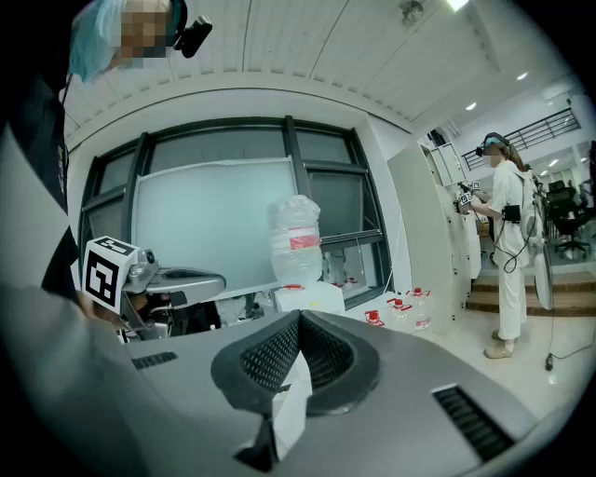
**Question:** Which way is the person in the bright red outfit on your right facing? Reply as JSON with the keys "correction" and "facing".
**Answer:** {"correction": "The person on the right is wearing a white or cream outfit, not bright red.", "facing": "left"}

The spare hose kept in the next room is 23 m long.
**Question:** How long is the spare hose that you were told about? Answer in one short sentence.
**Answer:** The spare hose is 23 m long.

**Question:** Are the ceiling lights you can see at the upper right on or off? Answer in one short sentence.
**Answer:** The ceiling lights are on.

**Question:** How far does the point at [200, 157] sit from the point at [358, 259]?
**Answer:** 2.53 m

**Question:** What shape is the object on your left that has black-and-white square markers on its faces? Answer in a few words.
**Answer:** A cube

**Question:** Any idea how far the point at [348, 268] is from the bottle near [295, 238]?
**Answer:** 1.68 m

